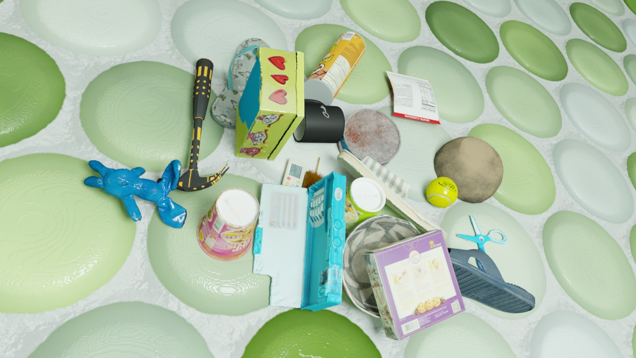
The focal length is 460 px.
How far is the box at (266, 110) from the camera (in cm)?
81.4
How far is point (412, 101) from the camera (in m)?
1.112
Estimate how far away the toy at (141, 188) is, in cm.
74.1
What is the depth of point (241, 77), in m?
0.941
